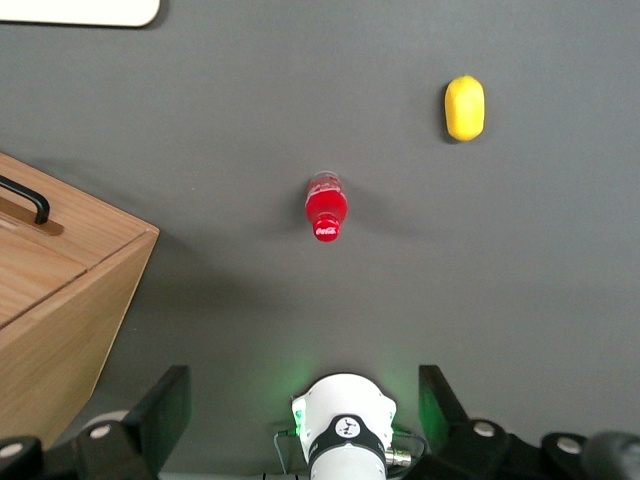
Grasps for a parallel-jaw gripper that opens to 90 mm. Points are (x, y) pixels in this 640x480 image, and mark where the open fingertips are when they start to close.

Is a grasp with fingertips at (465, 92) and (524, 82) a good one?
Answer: No

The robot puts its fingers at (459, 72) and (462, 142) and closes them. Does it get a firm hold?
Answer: Yes

